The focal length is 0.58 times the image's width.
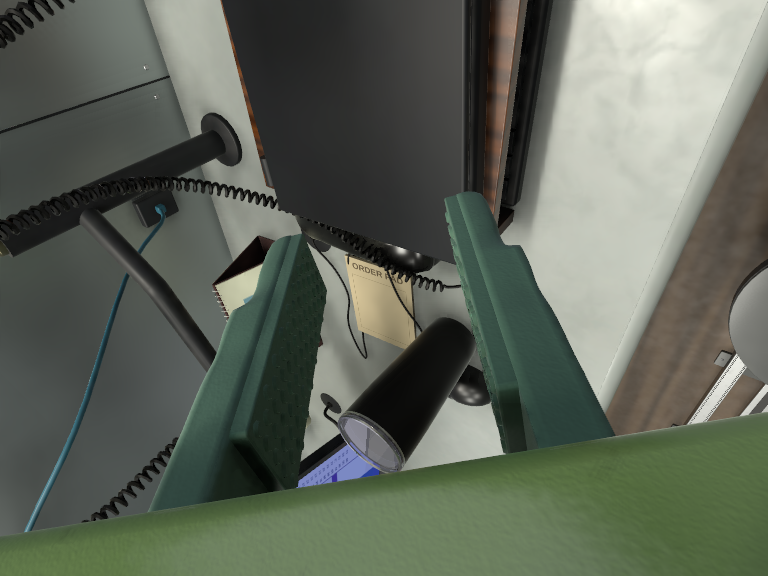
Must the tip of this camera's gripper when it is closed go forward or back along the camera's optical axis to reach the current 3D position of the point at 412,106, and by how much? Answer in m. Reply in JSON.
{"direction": "forward", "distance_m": 0.179}

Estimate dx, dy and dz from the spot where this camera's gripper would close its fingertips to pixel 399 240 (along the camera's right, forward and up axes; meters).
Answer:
(0.015, 0.267, 0.024)

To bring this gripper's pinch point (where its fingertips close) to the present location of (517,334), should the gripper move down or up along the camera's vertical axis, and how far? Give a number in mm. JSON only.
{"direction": "down", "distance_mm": 27}

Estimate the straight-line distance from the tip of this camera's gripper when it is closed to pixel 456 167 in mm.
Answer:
206

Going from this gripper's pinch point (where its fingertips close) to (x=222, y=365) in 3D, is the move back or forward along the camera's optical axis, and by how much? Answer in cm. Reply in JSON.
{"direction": "back", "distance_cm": 5.4}

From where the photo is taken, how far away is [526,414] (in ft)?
0.219

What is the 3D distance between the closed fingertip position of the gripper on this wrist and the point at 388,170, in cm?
24.0

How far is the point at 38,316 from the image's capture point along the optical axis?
25.01 inches

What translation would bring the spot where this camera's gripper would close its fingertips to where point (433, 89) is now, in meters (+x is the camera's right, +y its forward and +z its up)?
(0.034, 0.162, 0.115)

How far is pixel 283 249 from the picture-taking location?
125mm

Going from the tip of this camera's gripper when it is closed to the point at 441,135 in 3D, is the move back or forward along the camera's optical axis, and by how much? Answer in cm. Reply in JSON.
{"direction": "forward", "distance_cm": 17.9}

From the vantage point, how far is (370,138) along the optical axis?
364mm

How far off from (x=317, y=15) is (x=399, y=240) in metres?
0.185

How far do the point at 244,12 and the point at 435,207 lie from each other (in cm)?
22.0

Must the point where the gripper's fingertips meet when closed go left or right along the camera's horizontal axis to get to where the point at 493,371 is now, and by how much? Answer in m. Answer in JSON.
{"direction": "right", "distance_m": 0.018}

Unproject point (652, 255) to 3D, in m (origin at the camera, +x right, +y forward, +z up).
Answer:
(0.234, 0.396, 0.028)

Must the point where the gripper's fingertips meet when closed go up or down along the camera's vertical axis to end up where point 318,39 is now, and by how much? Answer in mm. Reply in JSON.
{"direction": "up", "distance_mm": 166}

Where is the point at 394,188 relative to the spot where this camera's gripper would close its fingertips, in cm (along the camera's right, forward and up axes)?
(1.0, 23.4, 6.4)

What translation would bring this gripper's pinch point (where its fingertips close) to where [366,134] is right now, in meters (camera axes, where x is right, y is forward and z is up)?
(-0.013, 0.219, 0.104)

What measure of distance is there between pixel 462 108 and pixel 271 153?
0.220m
